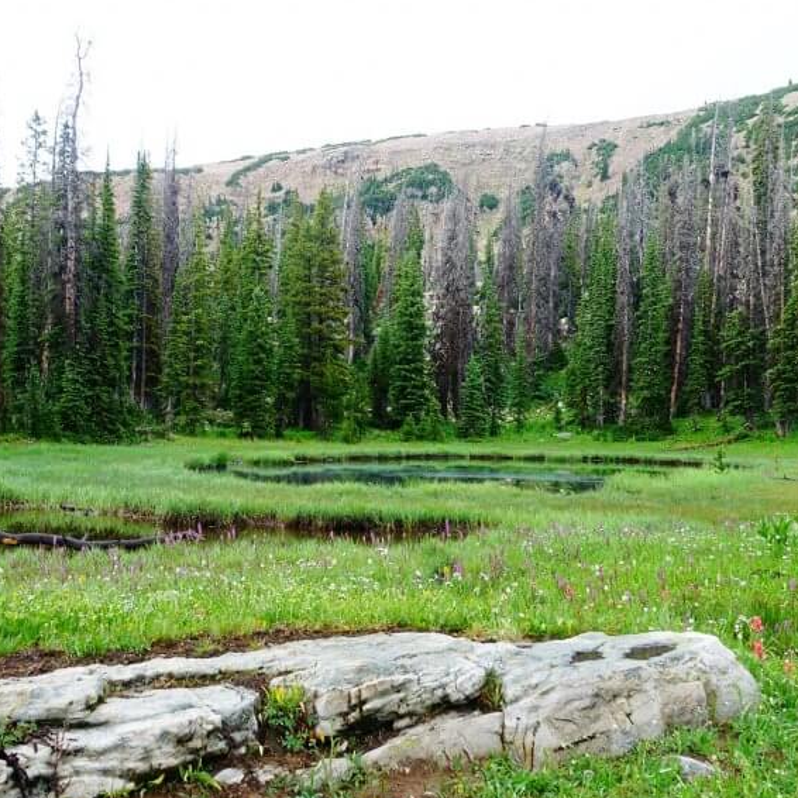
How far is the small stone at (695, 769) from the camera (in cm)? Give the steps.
Opposite edges: (678, 767), (717, 768)
True size ≈ 26.5 cm
Size in pixels = √((717 - 678)² + (768 - 767)²) = 39 px
Focal length ≈ 690 px
Depth = focal length · true size / size in pixels = 690 · 26.5 / 39 = 468.8 cm
